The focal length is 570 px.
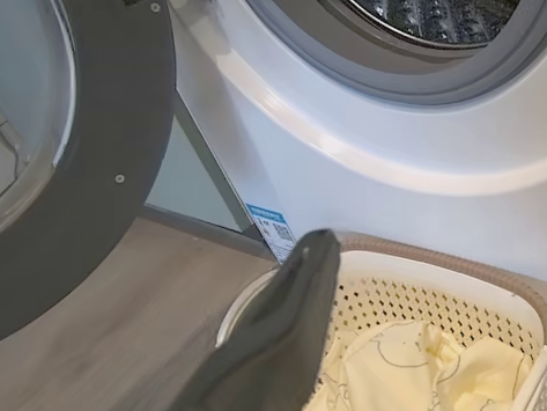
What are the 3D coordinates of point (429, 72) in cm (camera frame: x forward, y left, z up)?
(41.8, -11.4, 10.0)

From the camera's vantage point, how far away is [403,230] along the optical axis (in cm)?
54.9

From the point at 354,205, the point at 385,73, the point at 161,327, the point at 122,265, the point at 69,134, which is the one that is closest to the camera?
the point at 385,73

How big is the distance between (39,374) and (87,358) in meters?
0.065

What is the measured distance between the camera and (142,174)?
566mm

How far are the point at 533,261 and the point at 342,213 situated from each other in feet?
0.707

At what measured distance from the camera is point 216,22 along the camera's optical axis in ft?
1.803

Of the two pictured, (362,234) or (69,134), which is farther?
(362,234)

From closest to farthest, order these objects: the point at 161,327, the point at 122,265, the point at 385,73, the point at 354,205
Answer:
the point at 385,73 < the point at 354,205 < the point at 161,327 < the point at 122,265

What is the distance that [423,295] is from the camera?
0.554 metres

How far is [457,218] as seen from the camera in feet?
1.565

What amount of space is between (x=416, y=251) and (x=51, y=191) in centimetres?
31.2

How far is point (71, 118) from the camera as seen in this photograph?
1.672 feet

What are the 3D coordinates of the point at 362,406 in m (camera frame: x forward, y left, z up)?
(0.459, -0.069, -0.160)

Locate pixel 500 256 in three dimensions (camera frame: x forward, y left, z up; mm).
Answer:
(474, -194, -48)

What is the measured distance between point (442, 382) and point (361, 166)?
8.00 inches

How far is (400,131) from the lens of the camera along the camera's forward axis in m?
0.477

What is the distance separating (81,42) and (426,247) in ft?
1.101

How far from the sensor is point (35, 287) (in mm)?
547

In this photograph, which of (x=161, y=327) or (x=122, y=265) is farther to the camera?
(x=122, y=265)

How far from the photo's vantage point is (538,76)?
0.344 m

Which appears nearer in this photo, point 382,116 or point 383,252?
point 382,116

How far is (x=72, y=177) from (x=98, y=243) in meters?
0.067
